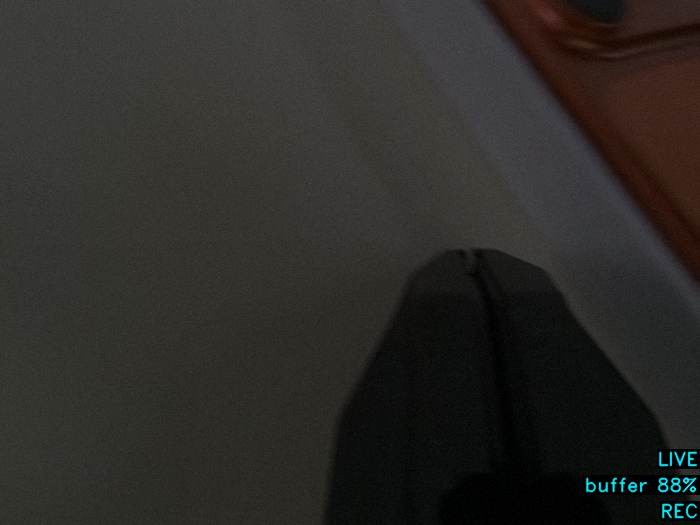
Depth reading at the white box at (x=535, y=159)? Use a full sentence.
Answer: The white box at (x=535, y=159) lies at roughly 111 mm from the camera.
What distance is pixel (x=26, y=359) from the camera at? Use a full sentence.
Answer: The picture puts pixel (x=26, y=359) at a depth of 89 mm.
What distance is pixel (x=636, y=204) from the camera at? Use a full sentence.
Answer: Pixel (x=636, y=204) appears at a camera distance of 101 mm.
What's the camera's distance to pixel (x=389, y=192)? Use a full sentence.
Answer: Looking through the camera, pixel (x=389, y=192) is about 112 mm away.
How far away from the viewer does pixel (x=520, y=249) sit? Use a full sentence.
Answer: The picture puts pixel (x=520, y=249) at a depth of 112 mm.
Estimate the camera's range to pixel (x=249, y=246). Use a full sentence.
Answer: Pixel (x=249, y=246) has a depth from the camera of 103 mm.
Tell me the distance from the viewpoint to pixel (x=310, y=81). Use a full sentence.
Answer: From the lens, pixel (x=310, y=81) is about 121 mm away.
